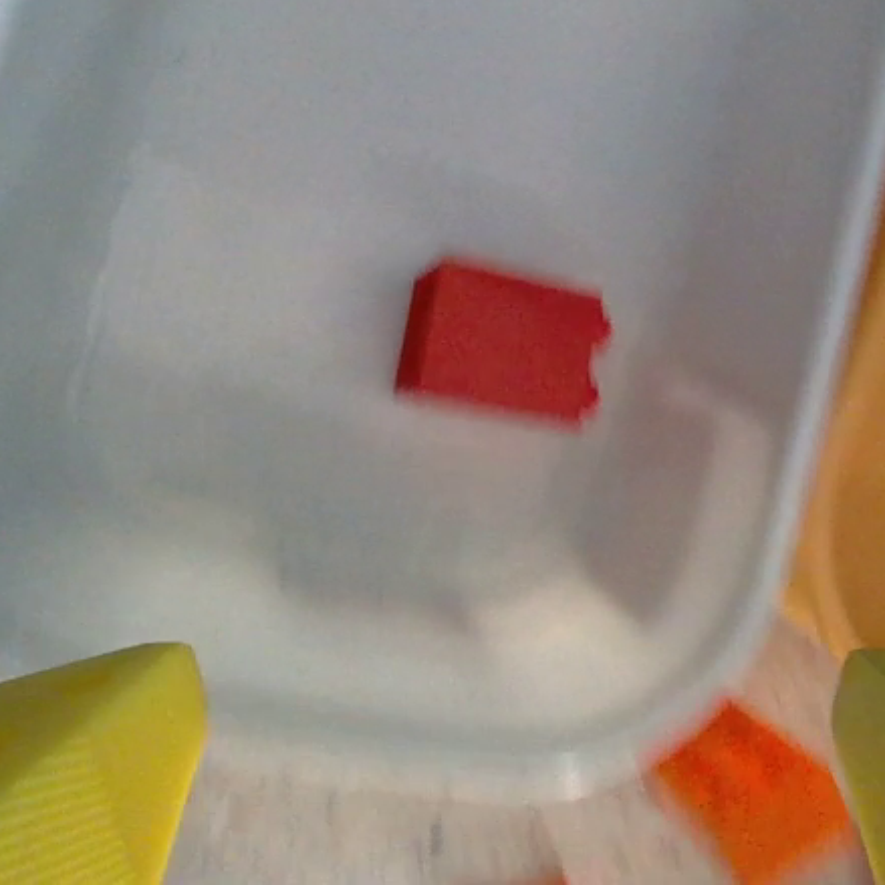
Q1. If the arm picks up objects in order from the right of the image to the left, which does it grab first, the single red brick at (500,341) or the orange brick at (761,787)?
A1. the orange brick

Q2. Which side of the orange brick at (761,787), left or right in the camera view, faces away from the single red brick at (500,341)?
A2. right

